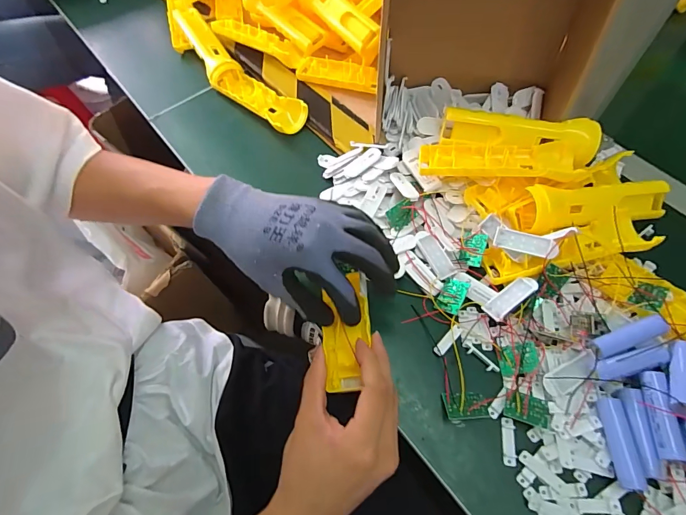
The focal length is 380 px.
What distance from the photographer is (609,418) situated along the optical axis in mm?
311

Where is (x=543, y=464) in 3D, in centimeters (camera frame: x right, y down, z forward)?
(16.4, 16.9, 30.8)

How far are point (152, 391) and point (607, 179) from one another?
1.785ft

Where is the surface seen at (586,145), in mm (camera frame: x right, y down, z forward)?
(257, -118, 391)

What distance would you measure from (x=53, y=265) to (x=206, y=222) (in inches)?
7.56

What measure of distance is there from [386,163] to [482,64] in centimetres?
15.8

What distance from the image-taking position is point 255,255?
0.290 metres

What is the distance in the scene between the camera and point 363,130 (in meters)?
0.483

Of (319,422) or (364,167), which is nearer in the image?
(319,422)

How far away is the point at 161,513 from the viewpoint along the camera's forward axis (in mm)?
370

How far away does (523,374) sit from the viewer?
13.50 inches

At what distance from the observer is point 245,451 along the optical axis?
40.6 cm

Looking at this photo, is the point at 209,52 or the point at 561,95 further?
the point at 209,52

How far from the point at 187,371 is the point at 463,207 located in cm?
36.7

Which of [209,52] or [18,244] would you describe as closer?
[18,244]

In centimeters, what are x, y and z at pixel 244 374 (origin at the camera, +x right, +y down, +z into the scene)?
(-11.9, 14.2, 46.4)

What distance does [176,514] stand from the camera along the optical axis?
14.85 inches

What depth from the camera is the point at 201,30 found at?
58.1 centimetres

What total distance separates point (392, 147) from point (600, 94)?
0.239 metres

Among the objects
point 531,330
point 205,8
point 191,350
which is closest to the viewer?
point 531,330

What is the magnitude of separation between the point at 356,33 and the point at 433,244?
31.0 centimetres

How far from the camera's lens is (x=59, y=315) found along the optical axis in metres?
0.375

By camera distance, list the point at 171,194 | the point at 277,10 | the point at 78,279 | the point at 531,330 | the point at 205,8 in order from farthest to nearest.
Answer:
the point at 205,8, the point at 277,10, the point at 78,279, the point at 531,330, the point at 171,194
